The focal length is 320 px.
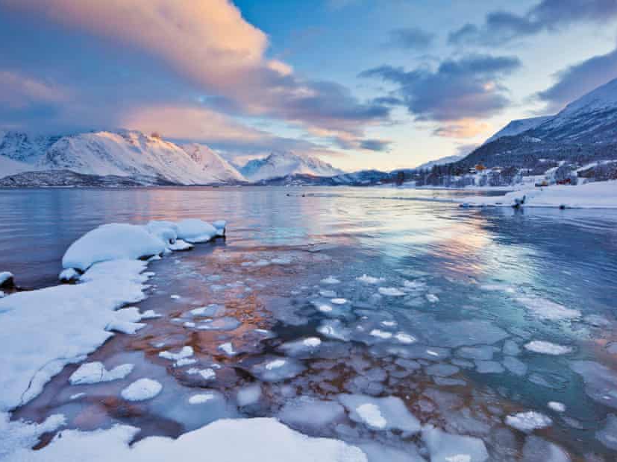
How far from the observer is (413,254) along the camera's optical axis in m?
13.5

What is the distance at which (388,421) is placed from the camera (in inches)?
152

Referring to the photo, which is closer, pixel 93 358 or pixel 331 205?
pixel 93 358

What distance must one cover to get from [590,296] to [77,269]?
1530cm

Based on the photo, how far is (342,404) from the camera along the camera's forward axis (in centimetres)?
414

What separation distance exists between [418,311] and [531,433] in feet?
11.9

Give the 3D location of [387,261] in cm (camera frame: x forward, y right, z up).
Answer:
(1230, 303, -117)

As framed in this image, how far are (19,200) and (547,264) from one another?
252ft

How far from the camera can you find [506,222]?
26.0m

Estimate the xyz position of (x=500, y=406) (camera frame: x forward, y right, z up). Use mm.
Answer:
(4165, 2462, -2266)

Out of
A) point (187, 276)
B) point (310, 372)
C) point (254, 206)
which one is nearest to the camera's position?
point (310, 372)

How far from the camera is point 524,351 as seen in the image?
5589 mm

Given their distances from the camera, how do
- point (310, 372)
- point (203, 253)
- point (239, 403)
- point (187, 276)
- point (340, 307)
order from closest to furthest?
point (239, 403), point (310, 372), point (340, 307), point (187, 276), point (203, 253)

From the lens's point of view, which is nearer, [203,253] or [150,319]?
[150,319]

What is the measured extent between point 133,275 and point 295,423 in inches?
321

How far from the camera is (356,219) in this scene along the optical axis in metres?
28.8

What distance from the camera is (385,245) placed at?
15653 mm

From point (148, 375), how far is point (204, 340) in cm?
126

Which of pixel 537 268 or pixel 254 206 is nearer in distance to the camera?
pixel 537 268

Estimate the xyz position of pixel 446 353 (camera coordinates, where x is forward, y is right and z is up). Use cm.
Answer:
(549, 235, -210)

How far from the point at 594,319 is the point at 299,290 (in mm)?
6579

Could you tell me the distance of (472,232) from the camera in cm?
2018

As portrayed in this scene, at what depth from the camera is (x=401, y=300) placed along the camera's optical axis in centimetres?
802
